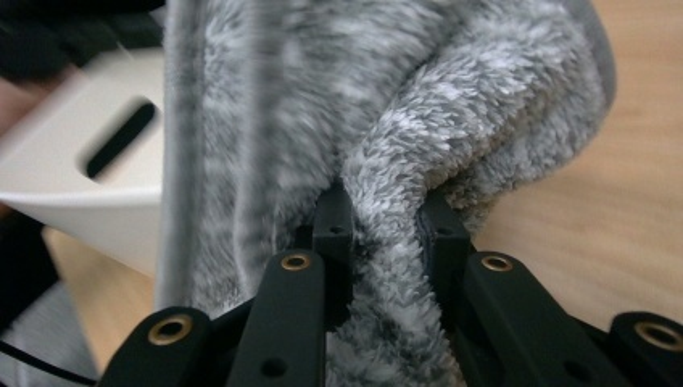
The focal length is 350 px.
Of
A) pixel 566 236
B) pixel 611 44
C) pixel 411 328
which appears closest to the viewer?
pixel 411 328

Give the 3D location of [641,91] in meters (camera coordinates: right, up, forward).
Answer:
(0.199, 0.067, 0.230)

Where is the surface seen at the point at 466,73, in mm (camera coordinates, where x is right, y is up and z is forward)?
(30, 29, 85)

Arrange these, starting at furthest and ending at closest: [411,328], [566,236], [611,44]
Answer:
[611,44] → [566,236] → [411,328]

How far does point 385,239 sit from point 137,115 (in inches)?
11.58

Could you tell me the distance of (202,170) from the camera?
3.83 inches

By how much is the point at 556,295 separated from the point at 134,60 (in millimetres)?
329

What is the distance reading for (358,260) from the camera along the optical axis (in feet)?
0.28

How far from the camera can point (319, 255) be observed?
77mm

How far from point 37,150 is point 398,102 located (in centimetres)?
30.1

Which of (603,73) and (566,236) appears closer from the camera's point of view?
(603,73)

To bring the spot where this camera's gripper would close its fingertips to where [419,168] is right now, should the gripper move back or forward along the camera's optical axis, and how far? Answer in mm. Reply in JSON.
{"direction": "back", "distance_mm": 25}

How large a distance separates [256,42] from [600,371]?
0.290ft

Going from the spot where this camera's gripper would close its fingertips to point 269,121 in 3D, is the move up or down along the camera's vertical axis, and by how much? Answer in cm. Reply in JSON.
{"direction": "up", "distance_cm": 2.4}

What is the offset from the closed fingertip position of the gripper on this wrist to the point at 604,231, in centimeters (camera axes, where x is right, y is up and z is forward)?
(13.2, -1.4, 7.3)

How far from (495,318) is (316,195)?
52 mm

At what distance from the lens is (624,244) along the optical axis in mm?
178

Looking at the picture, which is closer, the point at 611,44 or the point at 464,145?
the point at 464,145

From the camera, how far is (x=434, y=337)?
0.08 meters

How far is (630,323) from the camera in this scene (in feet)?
0.19

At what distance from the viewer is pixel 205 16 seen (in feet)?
0.28

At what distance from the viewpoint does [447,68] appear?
8.6 centimetres

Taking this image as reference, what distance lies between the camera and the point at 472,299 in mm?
67

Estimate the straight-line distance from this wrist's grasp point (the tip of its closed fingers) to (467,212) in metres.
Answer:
0.04

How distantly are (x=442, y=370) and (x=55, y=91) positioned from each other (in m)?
0.32

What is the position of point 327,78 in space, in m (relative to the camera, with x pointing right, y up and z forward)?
(-0.003, 0.029, 0.088)
